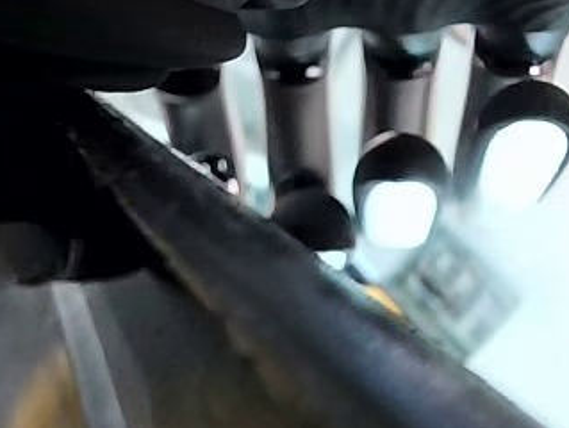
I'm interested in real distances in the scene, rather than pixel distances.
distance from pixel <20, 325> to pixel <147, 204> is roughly 4.9 centimetres
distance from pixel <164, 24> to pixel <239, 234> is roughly 2.6 centimetres
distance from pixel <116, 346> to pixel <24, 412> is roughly 2.5 centimetres
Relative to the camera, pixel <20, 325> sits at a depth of 9.8 centimetres.
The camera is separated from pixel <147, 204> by 6.6 centimetres.
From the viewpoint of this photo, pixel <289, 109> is 14.0 centimetres away.
